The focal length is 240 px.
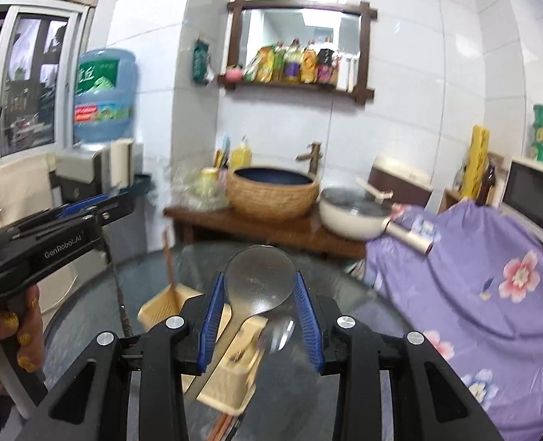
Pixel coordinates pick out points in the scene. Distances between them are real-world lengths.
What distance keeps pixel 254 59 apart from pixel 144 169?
0.729 meters

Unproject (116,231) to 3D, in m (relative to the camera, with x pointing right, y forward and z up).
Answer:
(-0.641, 0.843, -0.048)

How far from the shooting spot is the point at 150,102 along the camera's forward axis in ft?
2.660

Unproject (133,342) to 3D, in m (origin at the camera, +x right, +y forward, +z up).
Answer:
(-0.047, 0.065, -0.043)

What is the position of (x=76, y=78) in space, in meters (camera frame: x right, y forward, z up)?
(-0.897, 0.674, 0.661)

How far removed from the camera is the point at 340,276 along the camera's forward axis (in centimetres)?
62.2

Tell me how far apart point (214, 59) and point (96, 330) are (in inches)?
47.56

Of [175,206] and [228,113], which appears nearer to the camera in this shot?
[175,206]

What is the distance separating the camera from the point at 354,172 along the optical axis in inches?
44.51

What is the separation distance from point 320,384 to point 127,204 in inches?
14.88

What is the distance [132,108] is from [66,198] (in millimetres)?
495

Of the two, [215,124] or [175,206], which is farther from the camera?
[215,124]

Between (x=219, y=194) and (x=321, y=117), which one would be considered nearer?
(x=219, y=194)

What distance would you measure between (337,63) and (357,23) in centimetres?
32.6

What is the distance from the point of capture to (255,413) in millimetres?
264

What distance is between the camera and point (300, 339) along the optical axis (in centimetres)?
41.3

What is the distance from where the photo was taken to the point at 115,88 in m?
0.656

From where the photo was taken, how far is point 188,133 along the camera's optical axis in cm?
96.7

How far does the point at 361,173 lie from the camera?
3.688ft

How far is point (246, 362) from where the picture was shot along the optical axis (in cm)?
20.7

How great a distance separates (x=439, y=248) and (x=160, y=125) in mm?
1136

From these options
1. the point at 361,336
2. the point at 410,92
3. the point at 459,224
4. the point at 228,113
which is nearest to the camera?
the point at 361,336

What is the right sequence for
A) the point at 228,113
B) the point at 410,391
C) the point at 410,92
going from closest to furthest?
the point at 410,391
the point at 410,92
the point at 228,113
